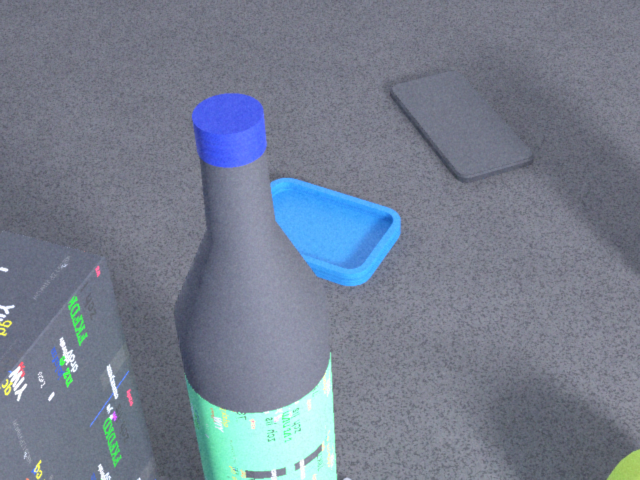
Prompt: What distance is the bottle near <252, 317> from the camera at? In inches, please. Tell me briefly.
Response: Its depth is about 18.6 inches.

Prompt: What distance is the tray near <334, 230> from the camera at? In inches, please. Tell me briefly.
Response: Its depth is about 32.5 inches.

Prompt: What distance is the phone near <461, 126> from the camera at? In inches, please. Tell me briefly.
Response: Its depth is about 36.0 inches.

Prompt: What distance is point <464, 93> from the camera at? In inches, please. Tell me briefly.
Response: Its depth is about 37.5 inches.

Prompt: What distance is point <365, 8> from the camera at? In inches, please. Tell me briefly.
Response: Its depth is about 43.0 inches.

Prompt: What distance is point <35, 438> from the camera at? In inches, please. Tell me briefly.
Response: Its depth is about 19.8 inches.

